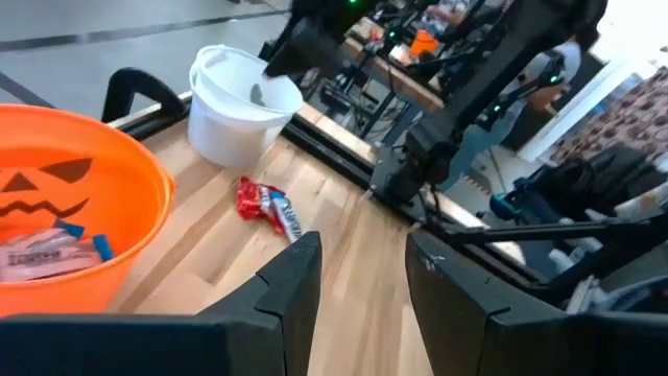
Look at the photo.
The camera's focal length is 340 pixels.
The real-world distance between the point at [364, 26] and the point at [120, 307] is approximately 1.808 meters.
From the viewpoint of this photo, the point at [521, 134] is 4.714 meters away.
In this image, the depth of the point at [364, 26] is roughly 1.775 meters.
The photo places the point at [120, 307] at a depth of 0.282 meters.
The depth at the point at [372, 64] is 1.520 meters.
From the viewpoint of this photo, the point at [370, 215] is 0.578 meters away.
